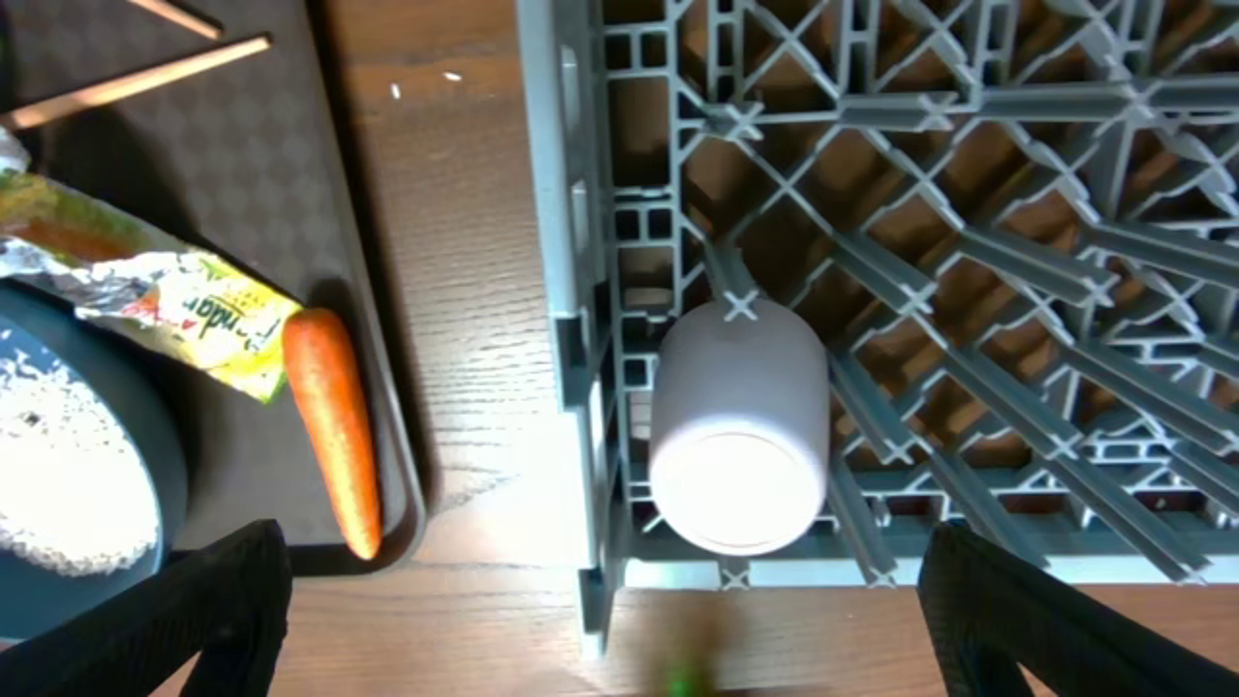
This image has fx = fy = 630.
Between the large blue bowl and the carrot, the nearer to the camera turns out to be the carrot.
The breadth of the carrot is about 1.1in.
